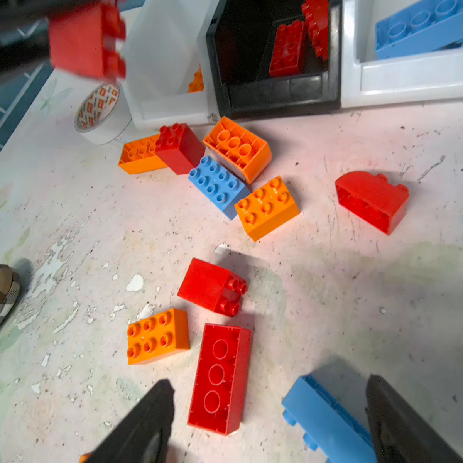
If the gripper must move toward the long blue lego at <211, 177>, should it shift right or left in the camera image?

Left

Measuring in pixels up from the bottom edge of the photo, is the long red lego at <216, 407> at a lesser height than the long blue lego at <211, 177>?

Yes

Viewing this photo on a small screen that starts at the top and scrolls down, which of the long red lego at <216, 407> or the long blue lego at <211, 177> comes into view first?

The long blue lego

